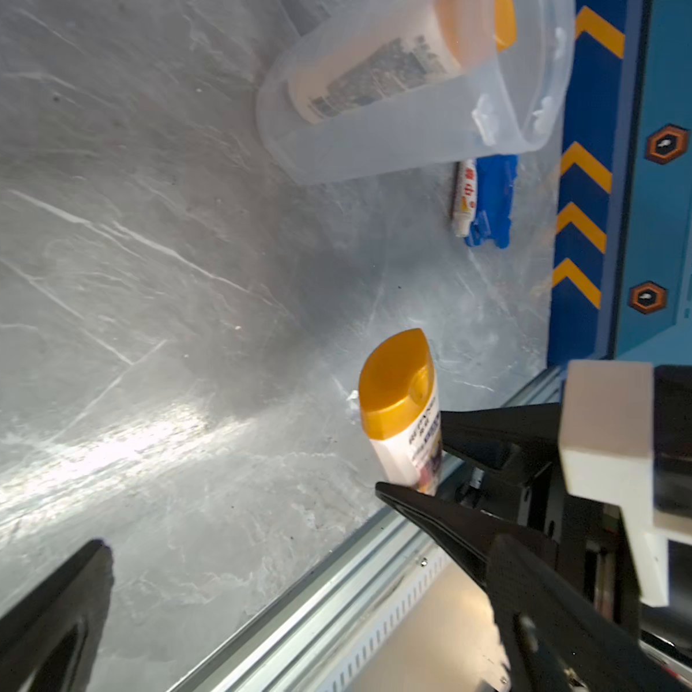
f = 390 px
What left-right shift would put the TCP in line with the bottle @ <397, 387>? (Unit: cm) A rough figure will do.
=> Roughly 4cm right for the bottle @ <397, 387>.
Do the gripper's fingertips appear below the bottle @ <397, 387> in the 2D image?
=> Yes.
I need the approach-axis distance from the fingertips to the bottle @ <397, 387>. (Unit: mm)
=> Something like 64mm.
